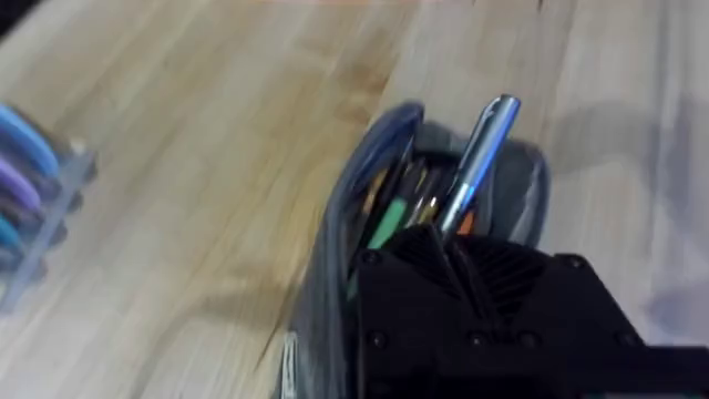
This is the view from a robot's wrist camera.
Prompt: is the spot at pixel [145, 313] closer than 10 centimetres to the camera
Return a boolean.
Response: False

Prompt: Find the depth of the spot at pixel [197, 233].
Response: The spot at pixel [197, 233] has a depth from the camera of 28.3 centimetres.

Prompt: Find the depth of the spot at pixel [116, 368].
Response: Measured from the camera, the spot at pixel [116, 368] is 24.8 centimetres away.

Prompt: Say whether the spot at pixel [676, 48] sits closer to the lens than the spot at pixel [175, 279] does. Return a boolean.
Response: False

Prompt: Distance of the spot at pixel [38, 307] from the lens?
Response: In this image, the depth of the spot at pixel [38, 307] is roughly 25.9 centimetres.

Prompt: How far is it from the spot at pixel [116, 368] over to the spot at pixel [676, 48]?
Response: As the crow flies, the spot at pixel [116, 368] to the spot at pixel [676, 48] is 52.5 centimetres.

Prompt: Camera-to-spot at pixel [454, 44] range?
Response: The estimated depth of the spot at pixel [454, 44] from the camera is 36.6 centimetres.

